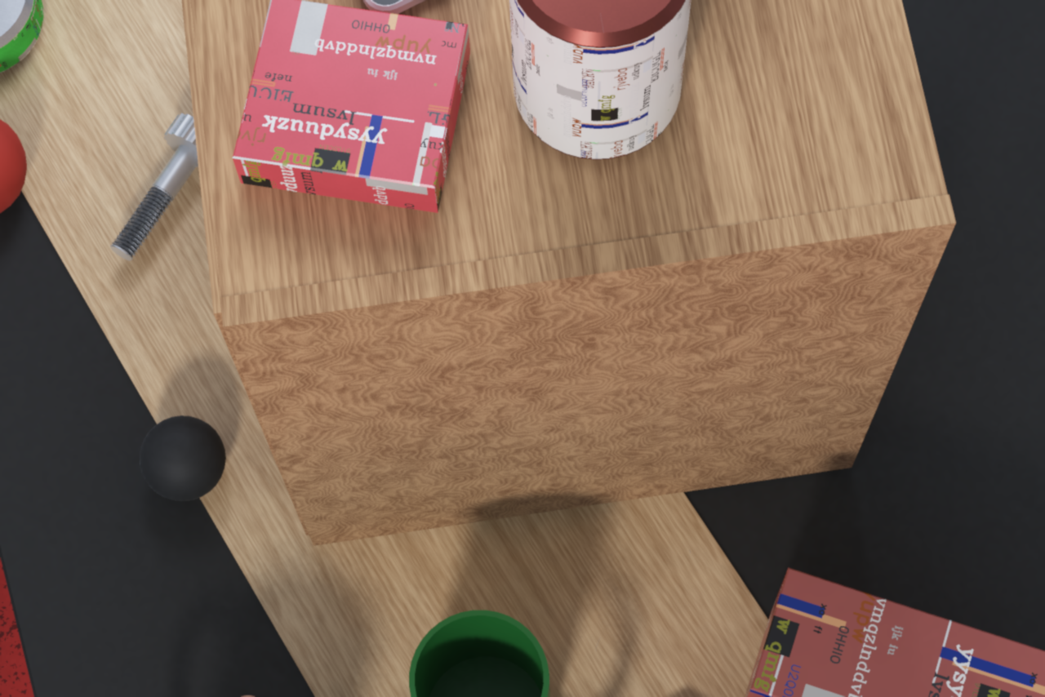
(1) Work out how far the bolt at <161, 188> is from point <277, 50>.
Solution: 38.7 cm
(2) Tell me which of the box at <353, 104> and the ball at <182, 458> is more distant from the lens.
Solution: the ball
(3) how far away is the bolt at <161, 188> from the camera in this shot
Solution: 129.5 cm
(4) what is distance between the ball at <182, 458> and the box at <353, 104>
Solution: 36.0 cm
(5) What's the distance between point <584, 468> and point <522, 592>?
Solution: 9.7 cm
